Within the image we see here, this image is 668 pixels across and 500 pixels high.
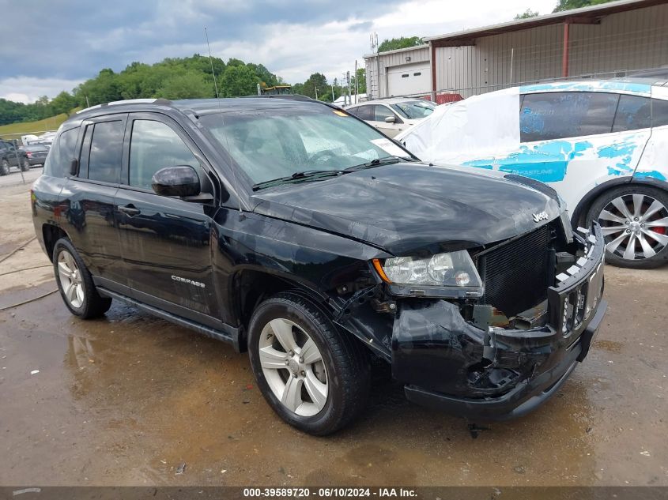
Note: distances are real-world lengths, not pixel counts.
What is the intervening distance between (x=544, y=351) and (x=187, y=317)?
2.38 m

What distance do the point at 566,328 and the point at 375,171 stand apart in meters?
1.60

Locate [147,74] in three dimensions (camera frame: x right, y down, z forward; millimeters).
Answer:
(-2942, -2768, 8594)

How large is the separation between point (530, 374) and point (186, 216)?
2231mm

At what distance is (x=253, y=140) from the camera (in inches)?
141

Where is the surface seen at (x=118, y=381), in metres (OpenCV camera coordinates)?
(-1.58, 0.97, 4.00)

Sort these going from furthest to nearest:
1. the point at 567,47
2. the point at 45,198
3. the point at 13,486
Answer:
the point at 567,47, the point at 45,198, the point at 13,486

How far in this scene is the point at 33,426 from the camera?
3.48 meters

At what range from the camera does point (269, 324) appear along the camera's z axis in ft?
10.2

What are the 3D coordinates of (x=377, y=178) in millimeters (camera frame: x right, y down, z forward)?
(269, -440, 3371)

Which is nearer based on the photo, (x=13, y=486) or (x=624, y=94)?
(x=13, y=486)

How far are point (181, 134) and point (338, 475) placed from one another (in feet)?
7.58

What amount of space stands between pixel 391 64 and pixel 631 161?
2336cm

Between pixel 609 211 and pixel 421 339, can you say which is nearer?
pixel 421 339

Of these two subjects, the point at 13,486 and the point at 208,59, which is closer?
the point at 13,486

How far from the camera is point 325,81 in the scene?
230 ft

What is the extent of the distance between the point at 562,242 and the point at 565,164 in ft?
8.05

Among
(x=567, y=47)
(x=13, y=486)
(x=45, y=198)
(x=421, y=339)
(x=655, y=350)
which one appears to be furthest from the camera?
(x=567, y=47)

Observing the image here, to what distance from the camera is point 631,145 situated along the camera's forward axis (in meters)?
5.23

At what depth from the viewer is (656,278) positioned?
5125mm

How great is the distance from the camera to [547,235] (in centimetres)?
322

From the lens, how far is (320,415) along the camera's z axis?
298cm

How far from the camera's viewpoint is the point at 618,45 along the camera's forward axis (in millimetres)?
19531
